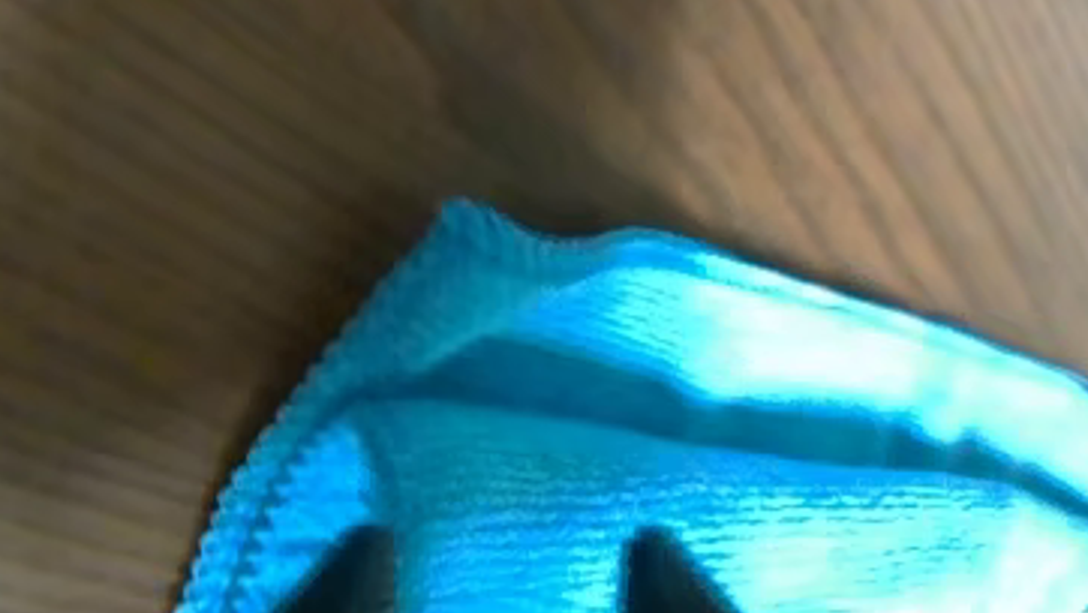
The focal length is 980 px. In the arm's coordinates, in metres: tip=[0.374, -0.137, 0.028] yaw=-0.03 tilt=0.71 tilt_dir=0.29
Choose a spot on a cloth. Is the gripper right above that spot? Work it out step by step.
Cloth: pixel (572, 392)
Where the gripper would land: (323, 451)
Gap right in the image ≈ 0.042 m
Gap up in the image ≈ -0.004 m
Image right, in the arm's axes = (cos(yaw), sin(yaw)) = (cos(-0.03), sin(-0.03)) = (1.000, -0.030)
Image up, in the arm's axes = (-sin(yaw), cos(yaw)) = (0.030, 1.000)
Move = gap right * image right + gap up * image up = 0.042 * (1.000, -0.030) + (-0.004) * (0.030, 1.000) = (0.042, -0.005) m
Goal = tip + move = (0.374, -0.137) + (0.042, -0.005) = (0.416, -0.142) m
Distance to move = sqrt(0.042^2 + (-0.005)^2) = 0.042 m
Lined up (within 0.02 m)? 0.042 >= 0.02, so no
